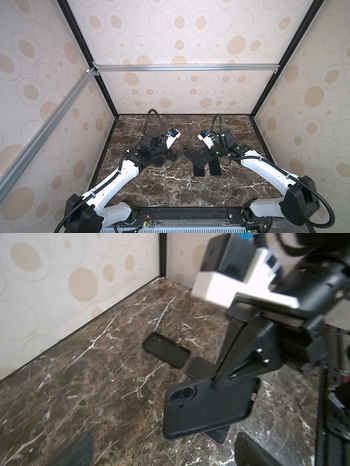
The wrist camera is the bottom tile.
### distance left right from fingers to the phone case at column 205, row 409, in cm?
I'd say 5.7 cm right.

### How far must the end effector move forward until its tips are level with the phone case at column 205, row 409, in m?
Something like 0.081 m.

